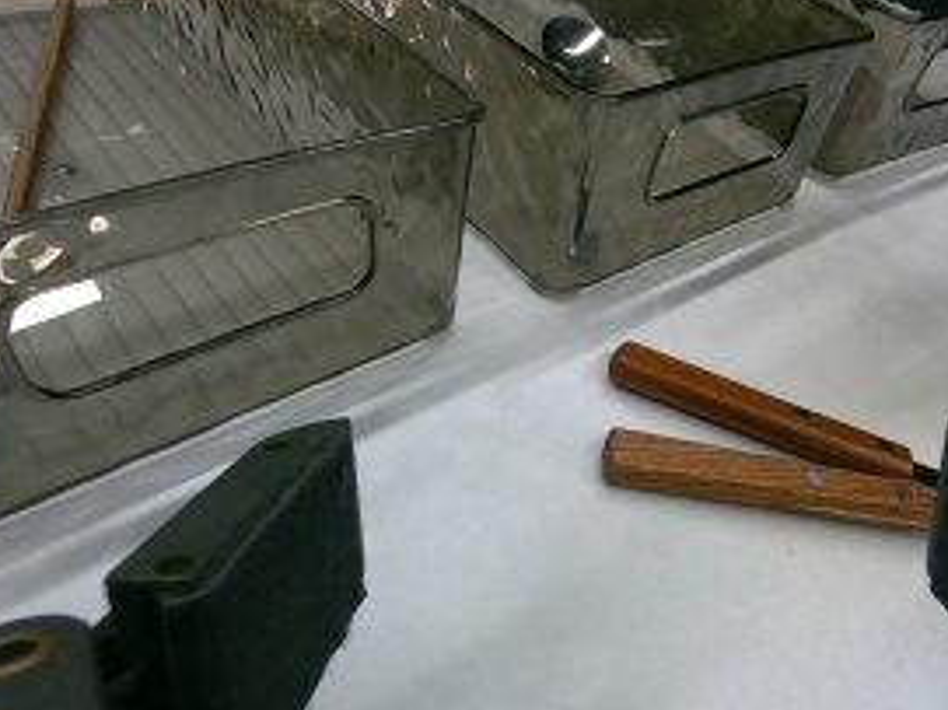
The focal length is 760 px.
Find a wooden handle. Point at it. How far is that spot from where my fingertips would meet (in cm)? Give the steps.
Where the fingertips would meet: pixel (651, 456), depth ~ 11.4 cm
Wooden handle: pixel (645, 372), depth ~ 23.9 cm
Forward = object depth - fingertip depth = 23.9 - 11.4 = 12.5 cm
Right of the fingertips ~ 0.9 cm
Down from the fingertips ~ -1.8 cm
Total distance = sqrt(forward**2 + right**2 + down**2) = sqrt(12.5**2 + 0.9**2 + (-1.8)**2) = 12.7 cm
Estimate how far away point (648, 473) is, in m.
0.214
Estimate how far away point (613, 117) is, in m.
0.219
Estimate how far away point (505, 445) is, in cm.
22.3
